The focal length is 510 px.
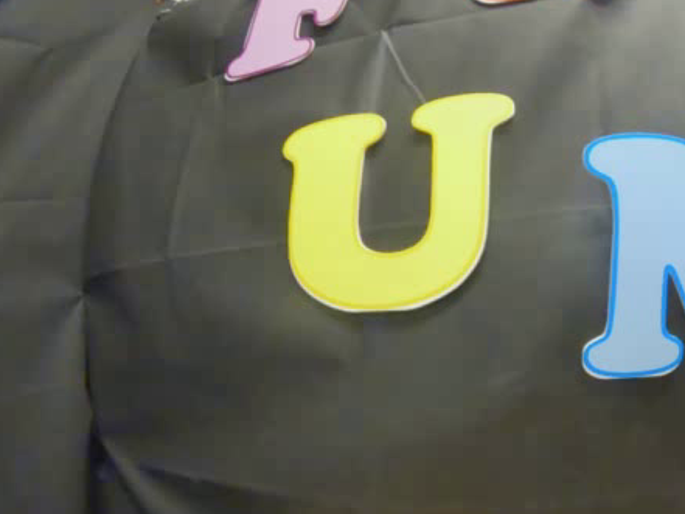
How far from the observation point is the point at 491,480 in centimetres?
54.2

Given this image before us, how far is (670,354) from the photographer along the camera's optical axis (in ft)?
1.405

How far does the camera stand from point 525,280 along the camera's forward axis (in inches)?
21.49

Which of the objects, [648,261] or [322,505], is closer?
[648,261]

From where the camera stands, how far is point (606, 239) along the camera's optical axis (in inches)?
19.64

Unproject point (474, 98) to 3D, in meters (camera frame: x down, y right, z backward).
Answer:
(-0.238, 0.148, -0.613)

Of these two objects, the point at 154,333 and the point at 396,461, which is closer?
the point at 396,461

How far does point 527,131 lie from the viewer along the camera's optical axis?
570 millimetres

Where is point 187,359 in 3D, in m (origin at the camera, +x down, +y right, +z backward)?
(0.170, -0.272, -0.808)

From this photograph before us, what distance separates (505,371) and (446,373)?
7.5 cm

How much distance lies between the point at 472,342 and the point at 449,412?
10.5cm

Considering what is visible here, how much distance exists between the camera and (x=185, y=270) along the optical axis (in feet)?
2.730

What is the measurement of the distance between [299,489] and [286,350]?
9.21 inches

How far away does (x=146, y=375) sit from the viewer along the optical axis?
2.817ft

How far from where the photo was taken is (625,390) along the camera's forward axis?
47.7 cm

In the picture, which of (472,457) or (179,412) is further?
(179,412)

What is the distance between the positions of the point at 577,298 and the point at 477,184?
200 millimetres

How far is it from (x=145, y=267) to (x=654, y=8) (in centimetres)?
90.5

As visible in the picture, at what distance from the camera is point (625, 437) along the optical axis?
46.7 centimetres

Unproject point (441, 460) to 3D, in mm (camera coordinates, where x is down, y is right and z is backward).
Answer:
(292, 116, -578)

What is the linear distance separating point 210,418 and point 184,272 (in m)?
0.269
